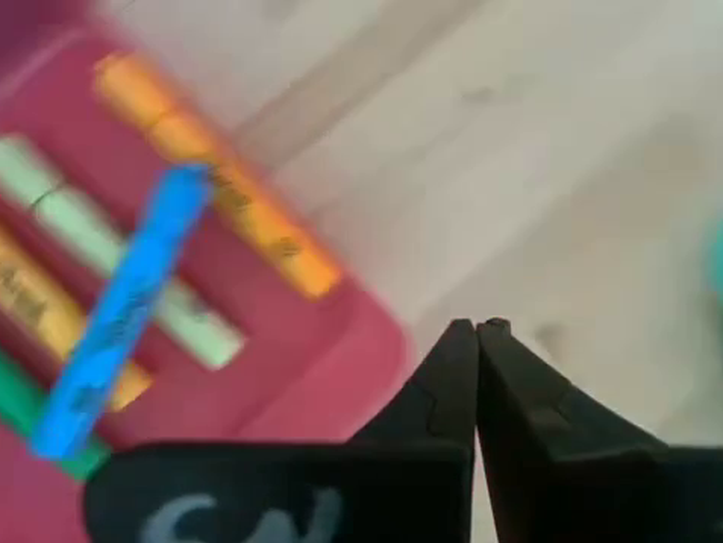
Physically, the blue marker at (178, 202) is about 12.2 cm in length.
